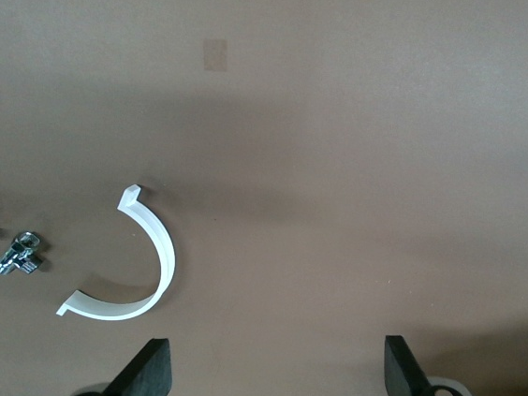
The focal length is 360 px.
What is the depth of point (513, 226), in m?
0.408
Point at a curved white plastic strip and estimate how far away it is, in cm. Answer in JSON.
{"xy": [168, 260], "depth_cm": 42.5}
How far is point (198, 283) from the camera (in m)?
0.447
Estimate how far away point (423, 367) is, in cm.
47.6
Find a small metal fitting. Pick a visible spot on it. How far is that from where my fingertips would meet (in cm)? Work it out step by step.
Where the fingertips would meet: at (279, 345), depth ≈ 16.4 cm
Small metal fitting: at (19, 251), depth ≈ 42.5 cm
Forward = object depth - fingertip depth = 42.5 - 16.4 = 26.1 cm
Right of the fingertips ≈ -32.5 cm
Down from the fingertips ≈ -1.1 cm
Total distance = √(forward² + right² + down²) = √(26.1² + (-32.5)² + (-1.1)²) = 41.7 cm
